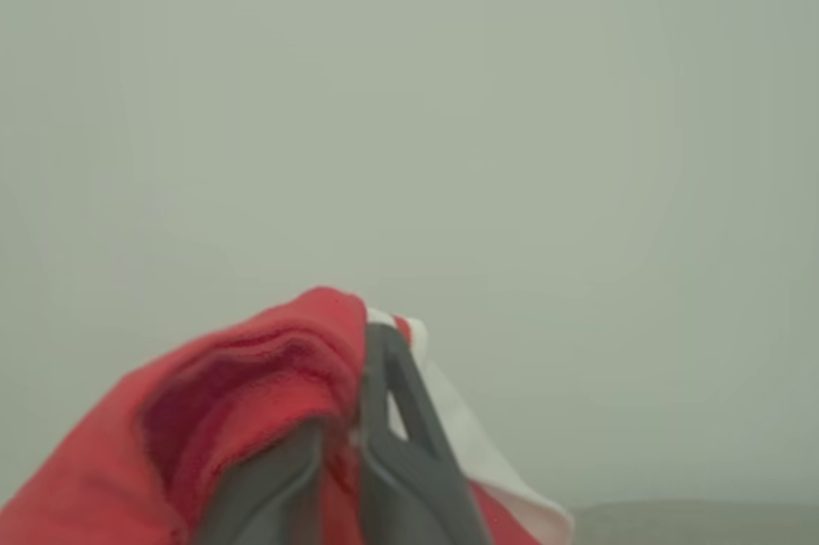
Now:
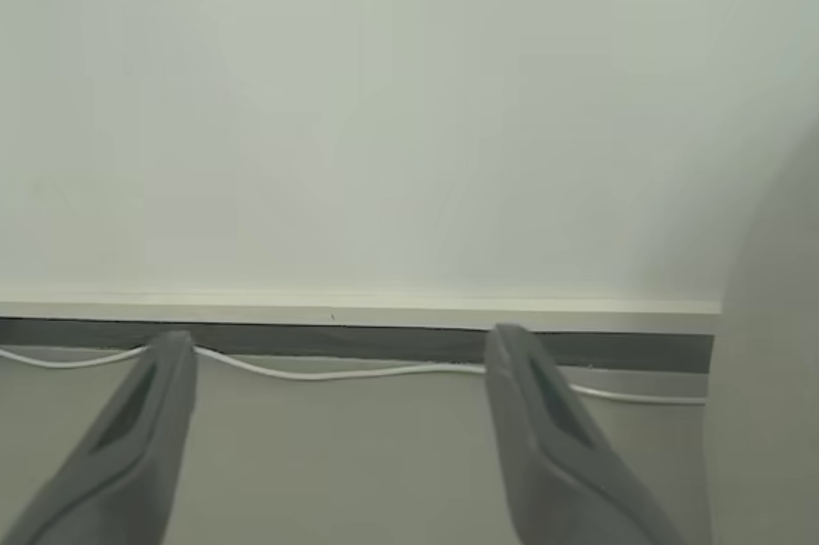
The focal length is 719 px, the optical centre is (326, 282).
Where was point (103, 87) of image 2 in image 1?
[65, 400]
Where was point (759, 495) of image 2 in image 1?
out of view
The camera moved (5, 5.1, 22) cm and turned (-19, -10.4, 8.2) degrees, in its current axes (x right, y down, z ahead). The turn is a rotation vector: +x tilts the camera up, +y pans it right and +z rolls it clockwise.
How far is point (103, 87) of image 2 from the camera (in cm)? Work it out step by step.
Same point in image 1: (65, 400)
Lens distortion: small
With the camera's turn undone = (65, 400) rotated by (19, 10.4, -8.2) degrees = (208, 185)
Disparity in x = 208 − 103 = 105 px
Pixels from centre = 208 − 326 = -118 px
Depth = (focal length × move right − pixels from centre × move ahead) / disparity = (719 × 5 − (-118) × 22) / 105 = (3595 − (-2596)) / 105 = 6191 / 105 = 59.0 cm
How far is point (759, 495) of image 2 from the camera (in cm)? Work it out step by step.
Same point in image 1: out of view, so can't triangulate
Depth ≈ 29.2 cm
